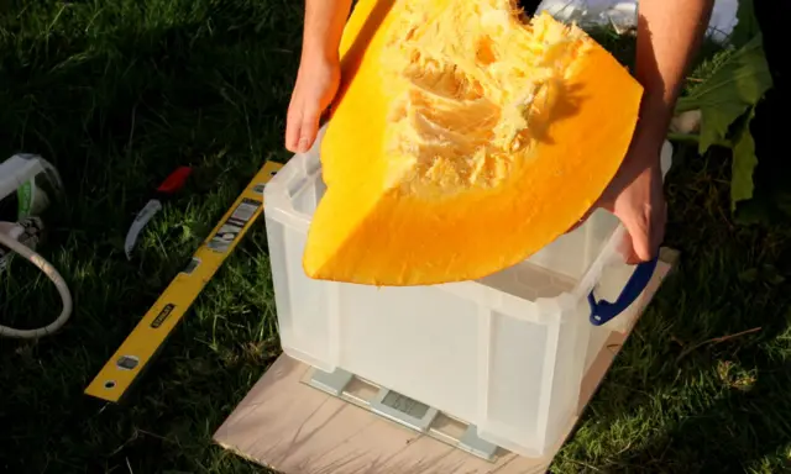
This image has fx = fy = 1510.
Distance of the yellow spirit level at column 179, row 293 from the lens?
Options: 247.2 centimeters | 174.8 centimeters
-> 247.2 centimeters
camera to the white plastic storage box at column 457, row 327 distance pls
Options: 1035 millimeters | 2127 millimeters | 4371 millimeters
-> 2127 millimeters
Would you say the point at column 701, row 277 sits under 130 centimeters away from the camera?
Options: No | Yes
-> No
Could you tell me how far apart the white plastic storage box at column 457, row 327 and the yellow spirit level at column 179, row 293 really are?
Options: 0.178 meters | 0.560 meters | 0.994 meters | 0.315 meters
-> 0.560 meters
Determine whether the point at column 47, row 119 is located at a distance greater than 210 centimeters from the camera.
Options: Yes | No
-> Yes
